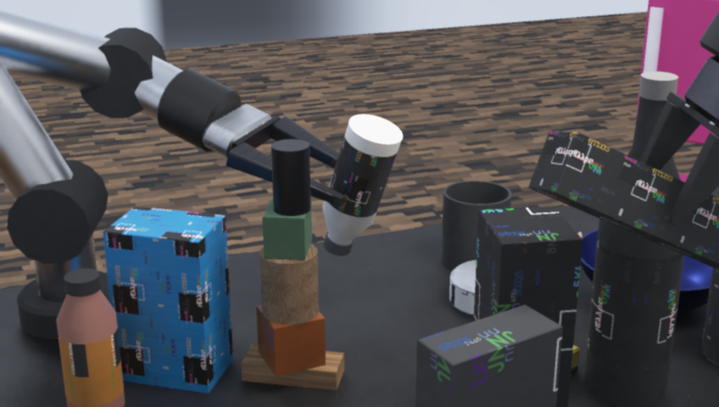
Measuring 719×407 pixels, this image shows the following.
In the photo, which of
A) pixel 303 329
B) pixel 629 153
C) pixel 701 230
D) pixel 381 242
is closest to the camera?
pixel 701 230

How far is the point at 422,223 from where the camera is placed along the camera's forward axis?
314.6 centimetres

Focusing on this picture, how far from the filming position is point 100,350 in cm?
87.9

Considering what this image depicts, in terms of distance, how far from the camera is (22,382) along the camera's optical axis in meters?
0.96

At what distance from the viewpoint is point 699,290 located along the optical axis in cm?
102.8

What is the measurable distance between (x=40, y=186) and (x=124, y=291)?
5.92 inches

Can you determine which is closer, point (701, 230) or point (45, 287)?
point (701, 230)

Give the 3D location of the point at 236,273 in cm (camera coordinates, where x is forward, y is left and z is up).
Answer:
(118.3, 14.5, -8.2)

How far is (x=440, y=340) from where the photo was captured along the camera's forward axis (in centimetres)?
66.8

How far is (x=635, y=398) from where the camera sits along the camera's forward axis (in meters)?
0.91

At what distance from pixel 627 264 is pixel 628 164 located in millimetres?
190

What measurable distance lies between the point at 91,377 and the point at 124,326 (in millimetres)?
68

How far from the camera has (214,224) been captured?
0.92 meters

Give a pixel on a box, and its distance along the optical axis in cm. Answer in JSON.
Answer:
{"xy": [170, 297], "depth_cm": 91.2}

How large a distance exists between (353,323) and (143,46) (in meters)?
0.37

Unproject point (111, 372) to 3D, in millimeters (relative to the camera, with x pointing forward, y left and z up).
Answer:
(894, 221, -150)

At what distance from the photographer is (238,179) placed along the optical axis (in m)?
3.52

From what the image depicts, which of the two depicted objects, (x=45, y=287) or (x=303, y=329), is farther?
(x=45, y=287)
